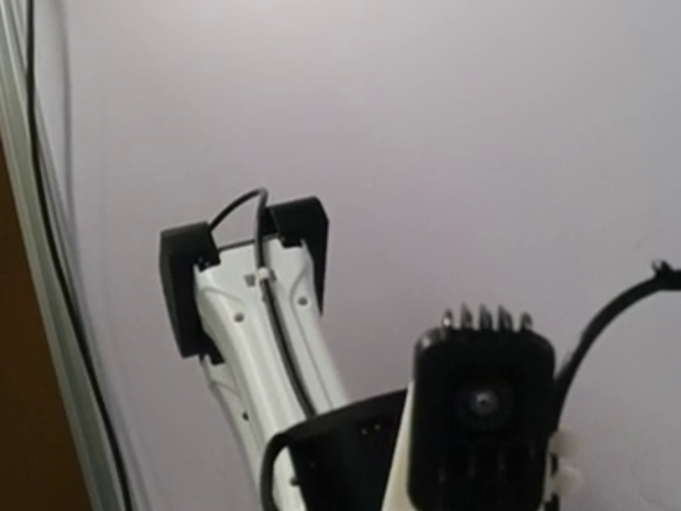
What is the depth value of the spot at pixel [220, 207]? 30.1 in
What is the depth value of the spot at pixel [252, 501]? 30.7 in
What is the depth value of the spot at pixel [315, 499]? 12.6 in
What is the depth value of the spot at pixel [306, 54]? 29.0 in
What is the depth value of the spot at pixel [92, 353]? 31.7 in
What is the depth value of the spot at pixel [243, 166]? 29.9 in
